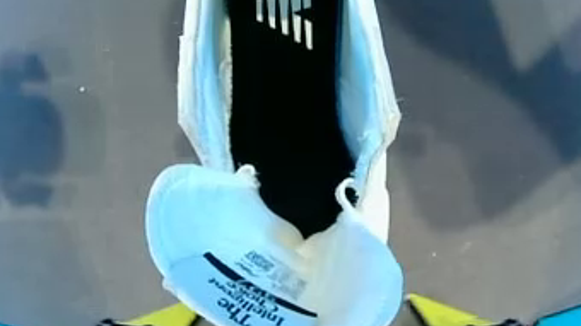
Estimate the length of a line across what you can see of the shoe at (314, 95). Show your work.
Actual span ~ 7.8 cm
Edges: (179, 99), (394, 94)
Apparent span = sqrt((394 - 179)**2 + (99 - 94)**2) = 215 px
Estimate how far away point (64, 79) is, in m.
0.221
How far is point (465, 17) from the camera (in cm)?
20.9
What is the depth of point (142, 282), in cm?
26.5
